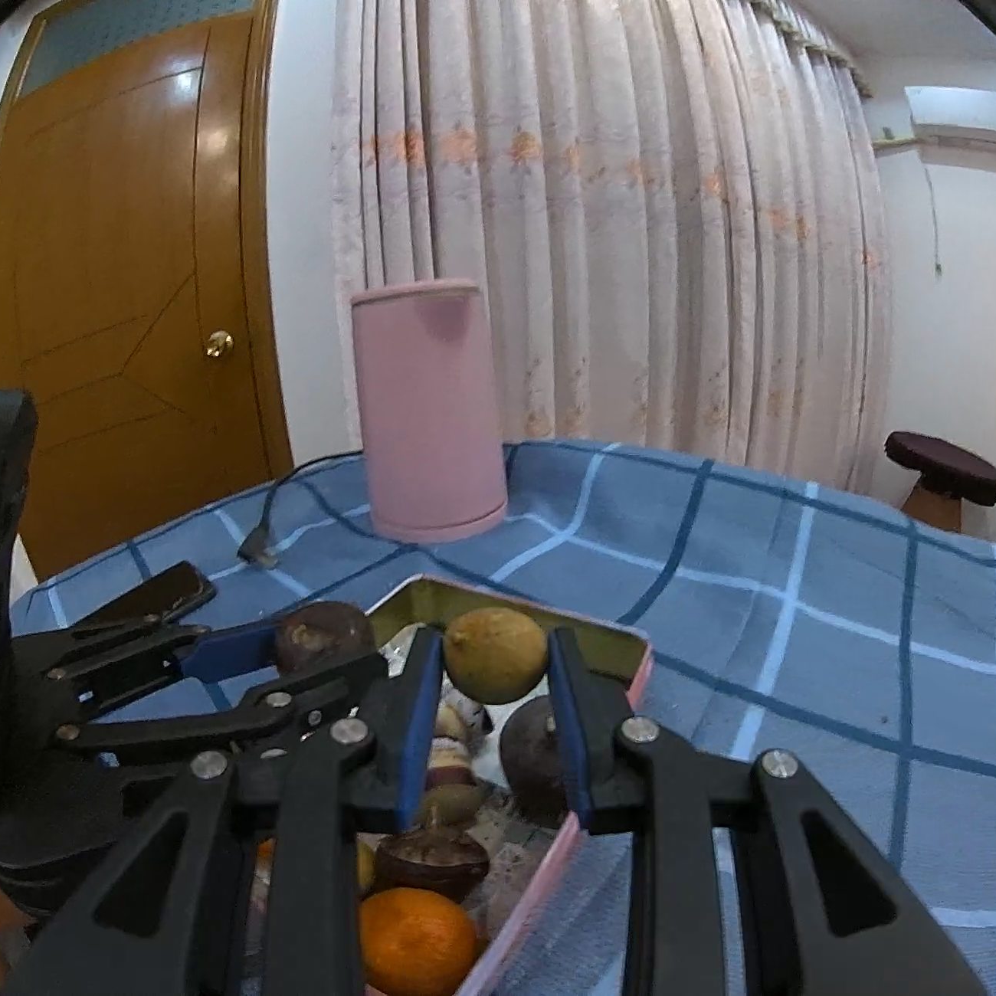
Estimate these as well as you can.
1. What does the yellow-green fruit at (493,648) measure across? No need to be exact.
24 mm
